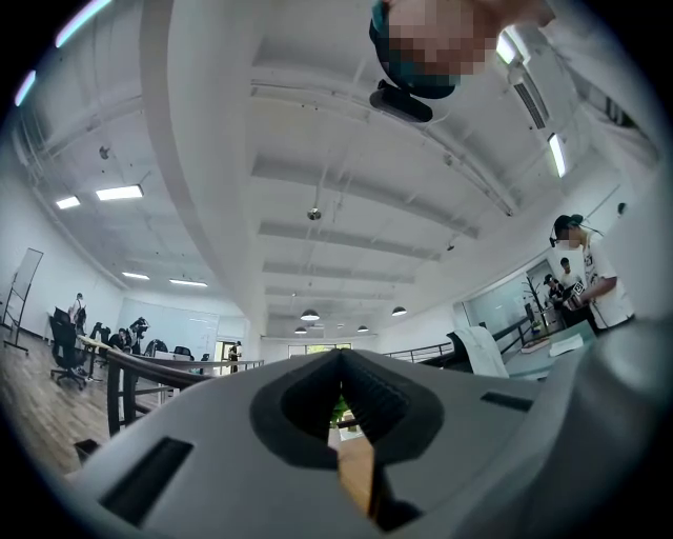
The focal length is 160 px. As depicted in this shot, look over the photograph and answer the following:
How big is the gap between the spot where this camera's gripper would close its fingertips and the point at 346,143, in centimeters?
253.3

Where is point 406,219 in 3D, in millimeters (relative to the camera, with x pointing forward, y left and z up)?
(3309, -1565, 1119)

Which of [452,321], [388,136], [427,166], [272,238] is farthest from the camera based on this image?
[452,321]

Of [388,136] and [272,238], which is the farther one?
[272,238]

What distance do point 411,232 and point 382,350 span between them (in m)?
5.604

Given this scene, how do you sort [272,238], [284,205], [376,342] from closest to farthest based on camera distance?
[284,205] → [272,238] → [376,342]

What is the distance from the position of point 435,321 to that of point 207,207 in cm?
682.5

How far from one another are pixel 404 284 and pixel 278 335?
18.359 ft

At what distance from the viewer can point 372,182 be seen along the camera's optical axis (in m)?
2.470

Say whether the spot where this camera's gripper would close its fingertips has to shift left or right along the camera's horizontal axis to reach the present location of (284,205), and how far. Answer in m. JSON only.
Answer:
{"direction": "left", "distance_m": 0.984}

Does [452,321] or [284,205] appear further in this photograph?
[452,321]

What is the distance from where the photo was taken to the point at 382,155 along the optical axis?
2027 millimetres

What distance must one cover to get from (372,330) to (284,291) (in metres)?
4.520

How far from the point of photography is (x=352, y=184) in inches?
98.27

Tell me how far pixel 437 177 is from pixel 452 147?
664 millimetres

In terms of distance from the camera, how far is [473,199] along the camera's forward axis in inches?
106.07

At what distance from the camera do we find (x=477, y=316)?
4.784 meters

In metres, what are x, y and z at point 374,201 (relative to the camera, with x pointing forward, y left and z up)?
(2.631, -0.672, 1.194)

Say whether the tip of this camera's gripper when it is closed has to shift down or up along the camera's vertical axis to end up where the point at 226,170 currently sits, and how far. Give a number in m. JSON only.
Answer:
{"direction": "up", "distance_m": 1.105}

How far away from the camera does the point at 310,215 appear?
199.8 centimetres

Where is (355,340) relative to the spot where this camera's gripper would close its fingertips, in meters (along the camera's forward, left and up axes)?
(6.743, -0.869, -3.210)

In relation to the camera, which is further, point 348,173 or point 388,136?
point 348,173

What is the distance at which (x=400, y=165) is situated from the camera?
2.176m

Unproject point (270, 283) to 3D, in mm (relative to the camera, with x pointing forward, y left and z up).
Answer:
(5024, 2187, -482)

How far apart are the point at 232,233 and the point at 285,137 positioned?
1.505 m

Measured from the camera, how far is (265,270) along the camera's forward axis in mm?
4309

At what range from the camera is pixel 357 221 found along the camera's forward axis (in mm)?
3319
